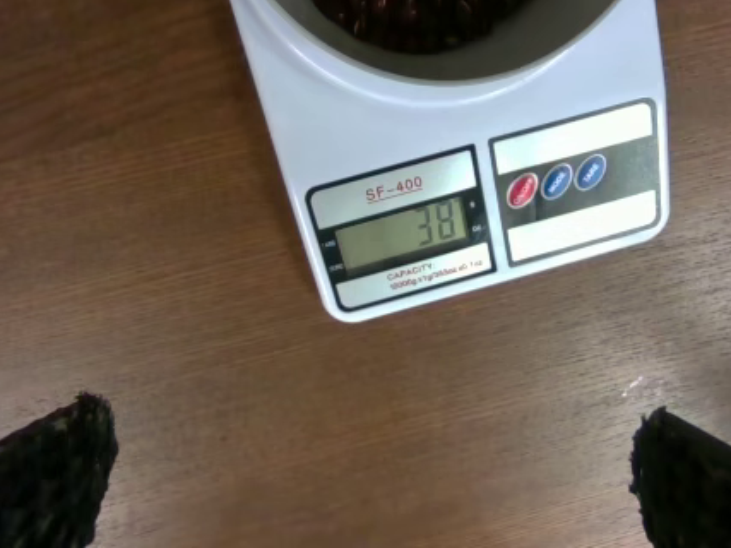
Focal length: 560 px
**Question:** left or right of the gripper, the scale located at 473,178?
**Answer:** right

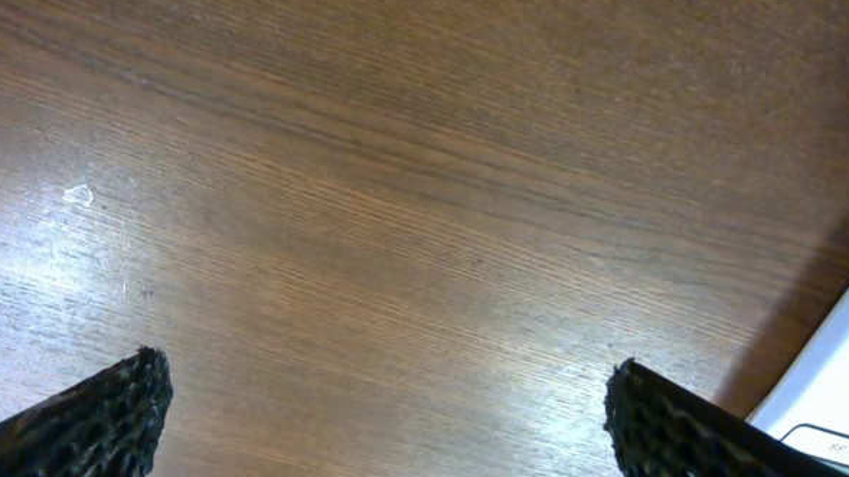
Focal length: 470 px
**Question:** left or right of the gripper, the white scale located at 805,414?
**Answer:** right

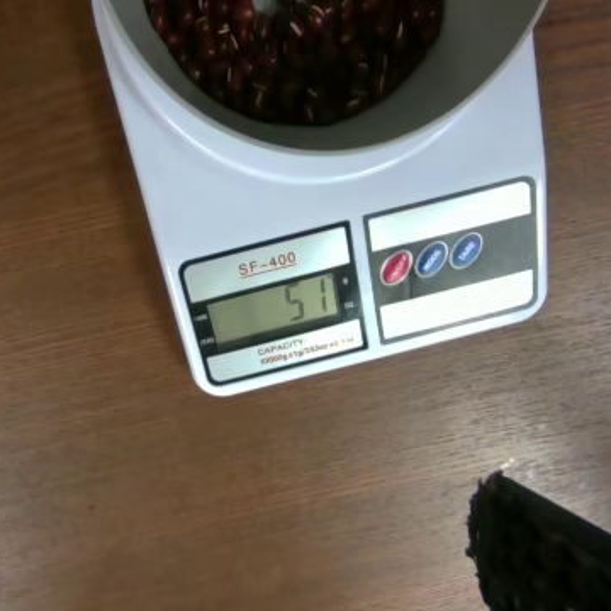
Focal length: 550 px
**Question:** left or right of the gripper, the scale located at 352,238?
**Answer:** right

